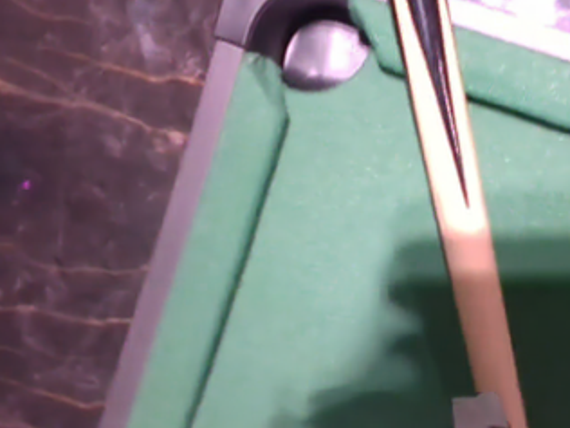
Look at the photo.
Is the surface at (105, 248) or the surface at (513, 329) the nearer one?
the surface at (513, 329)

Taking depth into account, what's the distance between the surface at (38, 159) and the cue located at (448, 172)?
0.197 metres

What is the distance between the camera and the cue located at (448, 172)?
0.253 metres

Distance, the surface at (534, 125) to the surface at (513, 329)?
0.071 metres

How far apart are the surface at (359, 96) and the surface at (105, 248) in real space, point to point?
0.146 metres

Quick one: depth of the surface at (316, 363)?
0.295 metres

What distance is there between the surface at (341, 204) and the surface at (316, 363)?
0.058 metres

